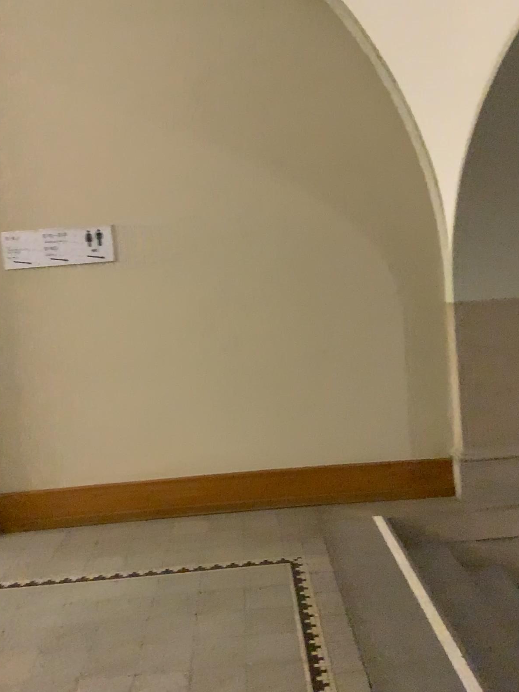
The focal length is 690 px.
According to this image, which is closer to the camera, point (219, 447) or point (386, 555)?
point (386, 555)

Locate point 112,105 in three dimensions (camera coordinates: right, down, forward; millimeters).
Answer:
(-845, -1379, 3897)

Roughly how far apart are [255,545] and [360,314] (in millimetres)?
1435

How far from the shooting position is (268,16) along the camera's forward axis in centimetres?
387

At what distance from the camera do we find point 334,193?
157 inches

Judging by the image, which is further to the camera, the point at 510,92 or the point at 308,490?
the point at 308,490

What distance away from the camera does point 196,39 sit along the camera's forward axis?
3866 mm

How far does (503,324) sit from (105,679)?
9.06ft

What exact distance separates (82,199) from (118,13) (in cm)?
107

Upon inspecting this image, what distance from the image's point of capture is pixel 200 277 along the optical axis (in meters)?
4.02

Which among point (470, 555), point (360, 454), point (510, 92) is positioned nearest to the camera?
point (510, 92)

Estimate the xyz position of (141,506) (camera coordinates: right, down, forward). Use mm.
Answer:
(-692, 938, 4099)

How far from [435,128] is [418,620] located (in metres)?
2.33

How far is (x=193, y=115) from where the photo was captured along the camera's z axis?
3914 mm

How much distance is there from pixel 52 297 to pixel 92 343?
35cm

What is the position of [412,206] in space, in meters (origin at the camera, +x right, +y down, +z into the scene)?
(0.88, -0.81, 3.98)

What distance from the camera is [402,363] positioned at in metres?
4.11

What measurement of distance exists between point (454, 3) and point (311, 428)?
2.37 meters

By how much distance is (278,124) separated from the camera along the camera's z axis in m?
3.93

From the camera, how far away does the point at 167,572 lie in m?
3.35

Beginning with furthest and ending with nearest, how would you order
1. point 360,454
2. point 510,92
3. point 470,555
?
point 360,454 > point 470,555 > point 510,92

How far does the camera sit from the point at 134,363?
4.07 meters
